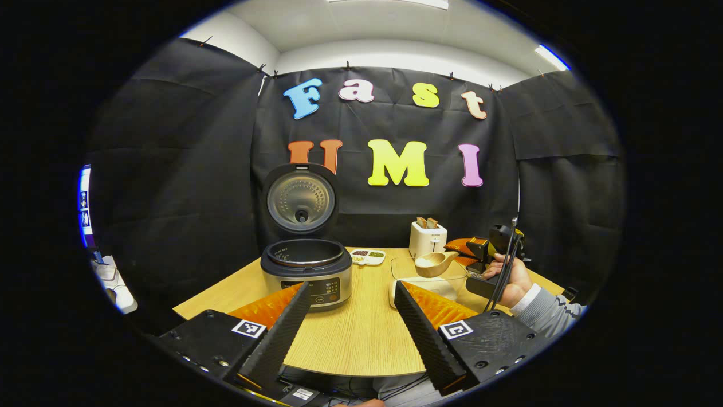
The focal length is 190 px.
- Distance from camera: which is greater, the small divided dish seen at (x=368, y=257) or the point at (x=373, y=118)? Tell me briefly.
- That's the point at (x=373, y=118).
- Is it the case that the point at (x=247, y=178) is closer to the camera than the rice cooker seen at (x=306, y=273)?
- no
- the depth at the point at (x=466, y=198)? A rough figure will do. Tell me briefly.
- Approximately 89 cm.
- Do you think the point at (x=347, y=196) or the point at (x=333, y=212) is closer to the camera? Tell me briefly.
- The nearer one is the point at (x=333, y=212).
